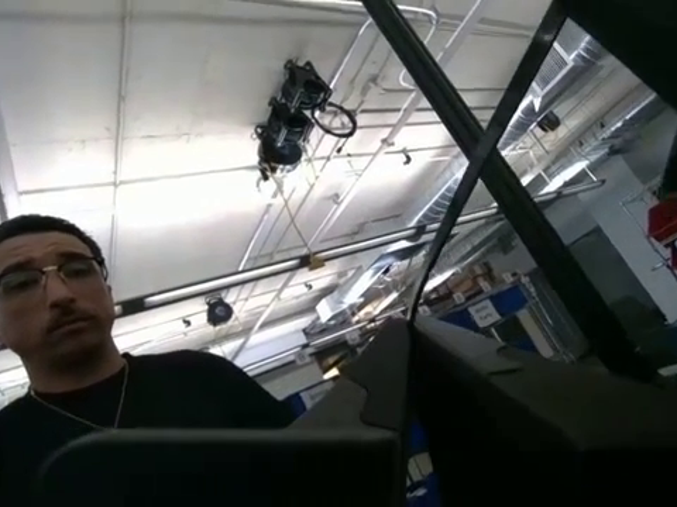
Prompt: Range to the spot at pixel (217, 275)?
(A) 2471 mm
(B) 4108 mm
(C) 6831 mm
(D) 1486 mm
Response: B

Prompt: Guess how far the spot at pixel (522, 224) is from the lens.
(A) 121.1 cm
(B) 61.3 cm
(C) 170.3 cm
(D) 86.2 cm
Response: B

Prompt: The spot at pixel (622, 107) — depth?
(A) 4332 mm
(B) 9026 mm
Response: A

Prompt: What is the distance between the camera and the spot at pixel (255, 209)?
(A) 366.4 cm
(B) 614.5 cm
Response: A

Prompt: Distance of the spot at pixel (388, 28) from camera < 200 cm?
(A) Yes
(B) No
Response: A

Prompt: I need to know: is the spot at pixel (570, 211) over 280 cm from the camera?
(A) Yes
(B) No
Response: A

